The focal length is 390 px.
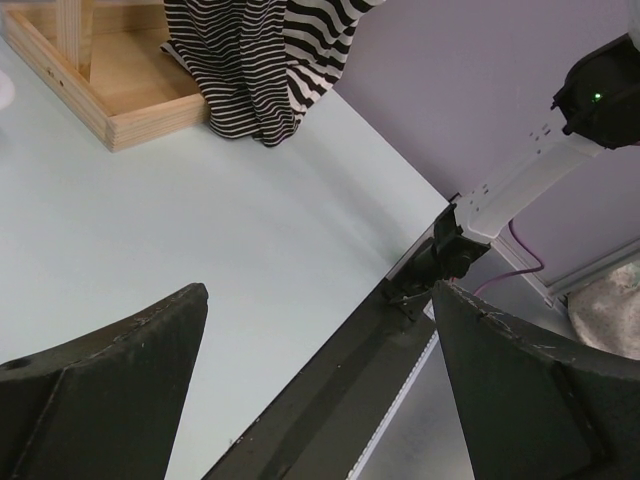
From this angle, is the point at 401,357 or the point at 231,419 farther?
the point at 401,357

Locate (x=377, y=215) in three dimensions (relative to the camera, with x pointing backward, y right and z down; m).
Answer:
(-0.730, 0.101, -0.051)

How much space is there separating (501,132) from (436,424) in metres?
0.583

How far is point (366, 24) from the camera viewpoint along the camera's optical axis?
84.9 centimetres

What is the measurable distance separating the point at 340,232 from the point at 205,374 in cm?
32.0

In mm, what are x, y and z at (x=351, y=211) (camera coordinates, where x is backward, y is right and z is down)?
(-700, 50, -56)

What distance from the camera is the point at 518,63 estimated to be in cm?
72.3

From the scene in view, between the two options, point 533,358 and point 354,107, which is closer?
point 533,358

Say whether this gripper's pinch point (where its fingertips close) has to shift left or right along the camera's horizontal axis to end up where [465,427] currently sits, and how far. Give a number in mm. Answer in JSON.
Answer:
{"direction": "right", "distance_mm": 45}

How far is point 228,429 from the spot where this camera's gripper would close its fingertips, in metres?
0.333

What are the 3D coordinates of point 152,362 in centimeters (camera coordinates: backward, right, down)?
(-10.1, -4.5, 3.1)

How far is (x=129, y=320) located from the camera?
0.341ft

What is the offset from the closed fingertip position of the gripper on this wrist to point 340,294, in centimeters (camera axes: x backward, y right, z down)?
(-43.5, 2.7, 5.9)

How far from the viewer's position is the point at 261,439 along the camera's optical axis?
1.381ft

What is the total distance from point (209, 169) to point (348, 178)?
0.885ft

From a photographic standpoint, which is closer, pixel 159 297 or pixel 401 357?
pixel 159 297

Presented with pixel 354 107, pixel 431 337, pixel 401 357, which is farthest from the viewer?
pixel 354 107

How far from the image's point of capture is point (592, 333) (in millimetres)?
794

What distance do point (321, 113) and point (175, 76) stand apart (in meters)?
0.298

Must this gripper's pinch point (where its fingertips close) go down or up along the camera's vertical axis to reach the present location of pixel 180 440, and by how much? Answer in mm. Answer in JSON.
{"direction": "down", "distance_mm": 180}

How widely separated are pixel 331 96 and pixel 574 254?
62.6 cm

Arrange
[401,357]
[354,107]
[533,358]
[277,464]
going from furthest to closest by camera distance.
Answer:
[354,107] > [401,357] > [277,464] > [533,358]

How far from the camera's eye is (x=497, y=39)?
2.378ft

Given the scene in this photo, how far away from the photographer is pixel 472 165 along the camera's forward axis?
86.1 cm

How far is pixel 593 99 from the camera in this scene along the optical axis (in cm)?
38.4

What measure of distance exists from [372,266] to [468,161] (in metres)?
0.389

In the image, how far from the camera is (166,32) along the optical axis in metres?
0.724
